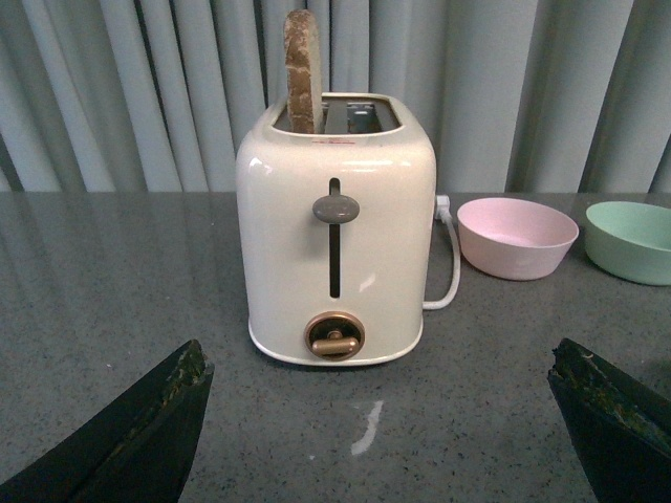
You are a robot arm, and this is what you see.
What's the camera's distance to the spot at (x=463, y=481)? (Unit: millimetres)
Roughly 230 mm
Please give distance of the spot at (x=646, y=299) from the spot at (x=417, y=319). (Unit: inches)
Roughly 9.9 in
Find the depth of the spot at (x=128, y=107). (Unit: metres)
Roughly 0.549 m
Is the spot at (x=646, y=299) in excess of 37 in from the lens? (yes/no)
No
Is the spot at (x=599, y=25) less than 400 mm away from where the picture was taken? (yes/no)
No
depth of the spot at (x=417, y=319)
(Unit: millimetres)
Roughly 291 mm
